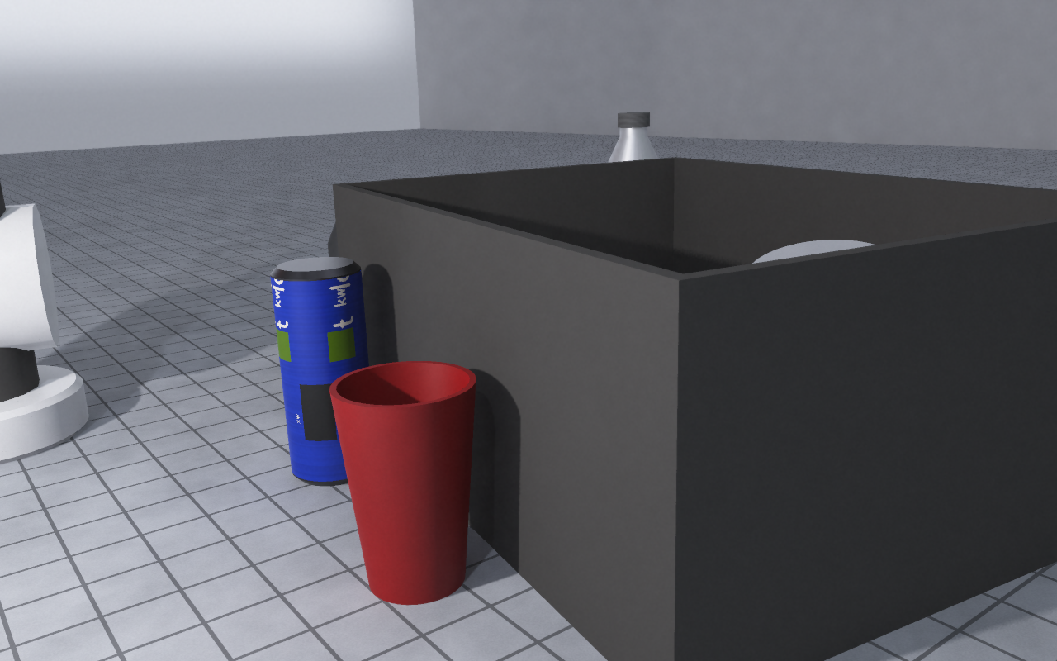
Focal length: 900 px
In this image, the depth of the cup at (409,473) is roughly 16 inches.
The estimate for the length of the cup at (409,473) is 5 inches.
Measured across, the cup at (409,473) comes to 2 inches.
